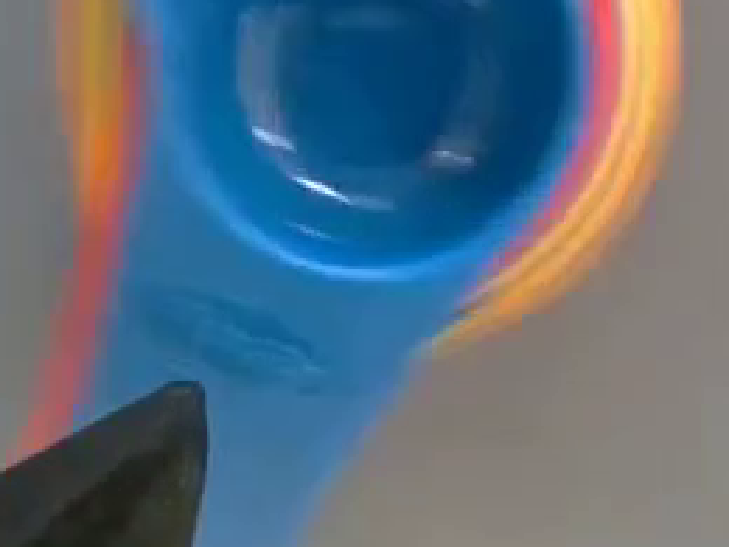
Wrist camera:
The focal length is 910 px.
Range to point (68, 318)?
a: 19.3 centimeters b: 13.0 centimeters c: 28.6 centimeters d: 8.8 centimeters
a
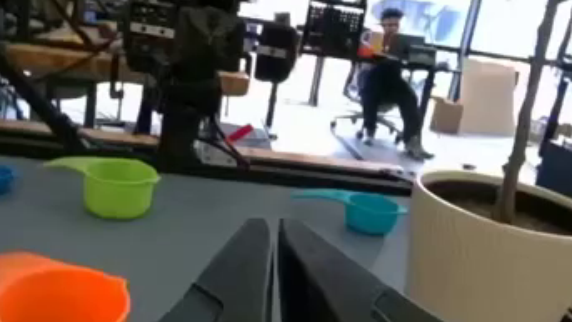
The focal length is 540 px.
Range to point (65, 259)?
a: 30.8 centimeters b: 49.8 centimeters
b
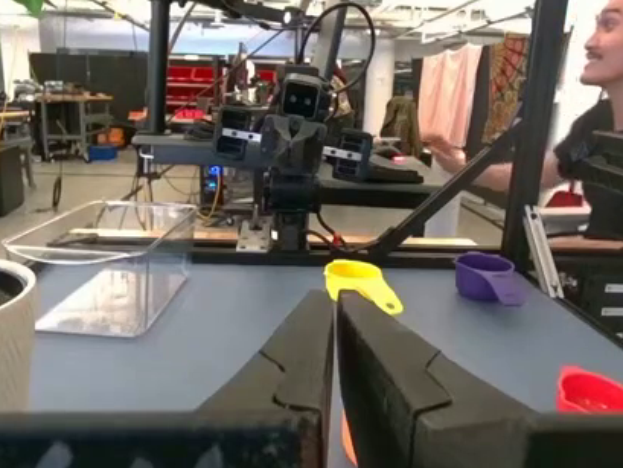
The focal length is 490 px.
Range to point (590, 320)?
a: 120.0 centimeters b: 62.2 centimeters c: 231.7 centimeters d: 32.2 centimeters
b
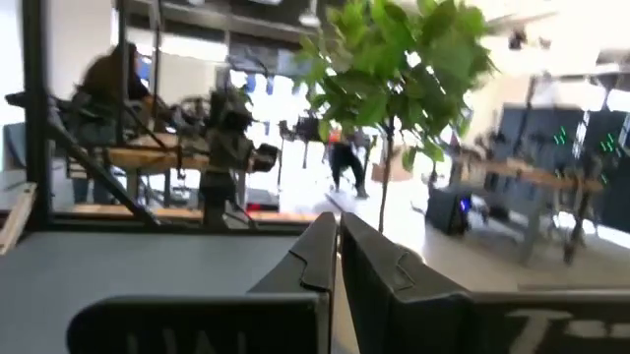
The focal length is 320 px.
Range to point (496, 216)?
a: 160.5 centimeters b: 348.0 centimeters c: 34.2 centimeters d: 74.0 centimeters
b
